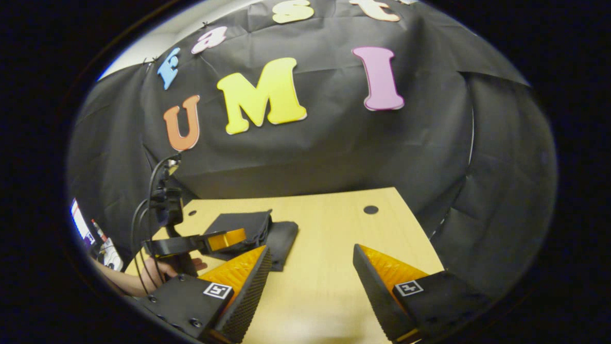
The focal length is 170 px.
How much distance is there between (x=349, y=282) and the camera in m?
0.29

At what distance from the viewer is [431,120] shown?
44.6cm

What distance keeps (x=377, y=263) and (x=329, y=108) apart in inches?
19.35

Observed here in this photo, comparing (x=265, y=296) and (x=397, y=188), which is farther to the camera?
(x=397, y=188)

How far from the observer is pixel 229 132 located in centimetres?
54.4

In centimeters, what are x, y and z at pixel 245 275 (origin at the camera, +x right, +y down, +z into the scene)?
(-4.1, 7.8, 8.5)

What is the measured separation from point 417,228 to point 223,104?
0.81 meters

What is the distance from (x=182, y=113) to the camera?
1.614ft

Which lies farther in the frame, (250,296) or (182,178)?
(182,178)

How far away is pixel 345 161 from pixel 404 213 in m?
0.29

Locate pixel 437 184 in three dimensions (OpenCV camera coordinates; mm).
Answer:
(567, 49, 545)

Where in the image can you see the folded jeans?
(258,228)

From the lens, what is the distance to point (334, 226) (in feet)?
1.59

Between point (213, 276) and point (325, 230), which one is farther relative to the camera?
point (325, 230)

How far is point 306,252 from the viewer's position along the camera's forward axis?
1.324 feet

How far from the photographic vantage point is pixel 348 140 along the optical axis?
20.18 inches

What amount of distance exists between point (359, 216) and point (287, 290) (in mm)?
346

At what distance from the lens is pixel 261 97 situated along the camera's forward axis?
1.607 ft
